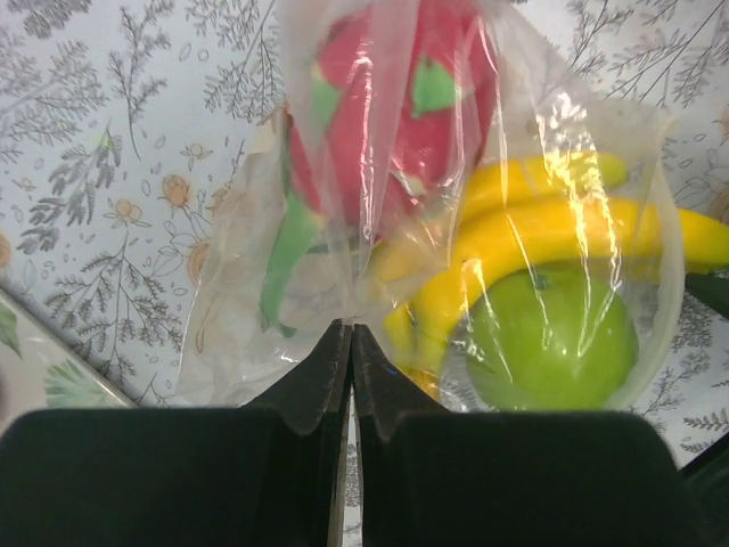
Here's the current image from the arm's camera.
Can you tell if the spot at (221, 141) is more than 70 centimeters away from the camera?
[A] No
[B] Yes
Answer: A
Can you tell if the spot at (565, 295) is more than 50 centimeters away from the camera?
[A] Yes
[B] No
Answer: B
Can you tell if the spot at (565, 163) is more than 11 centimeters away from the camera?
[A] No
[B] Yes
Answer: B
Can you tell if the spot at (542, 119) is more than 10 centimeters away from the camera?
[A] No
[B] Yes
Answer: B
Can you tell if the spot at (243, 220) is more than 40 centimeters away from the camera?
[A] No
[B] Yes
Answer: A
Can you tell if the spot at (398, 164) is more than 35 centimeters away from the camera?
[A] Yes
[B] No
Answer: B
